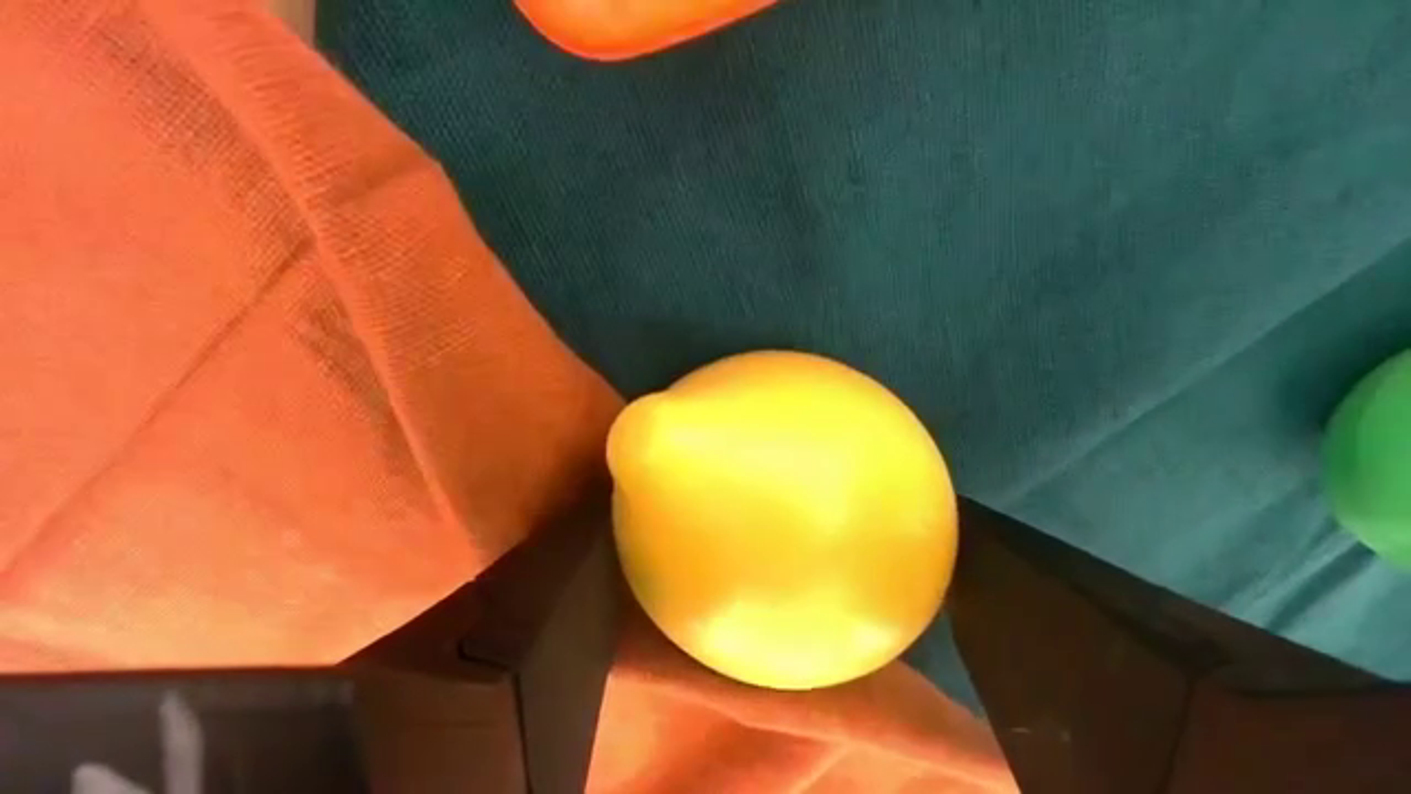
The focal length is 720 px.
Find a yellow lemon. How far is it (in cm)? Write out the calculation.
Location: (785, 495)
Opposite edges: (744, 356), (826, 684)
Size in the image = √((826 - 744)² + (684 - 356)²) = 338 px
Real size ≈ 4.3 cm
Depth = focal length × real size / size in the image = 720 × 4.3 / 338 = 9.2 cm
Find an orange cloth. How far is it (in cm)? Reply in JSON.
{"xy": [305, 415], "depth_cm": 9.4}
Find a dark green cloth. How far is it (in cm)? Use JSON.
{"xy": [1050, 206], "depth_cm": 9.6}
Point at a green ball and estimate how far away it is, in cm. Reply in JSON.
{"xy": [1370, 428], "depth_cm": 12.4}
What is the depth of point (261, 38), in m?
0.067
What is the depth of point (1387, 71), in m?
0.094
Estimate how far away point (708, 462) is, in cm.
8.7
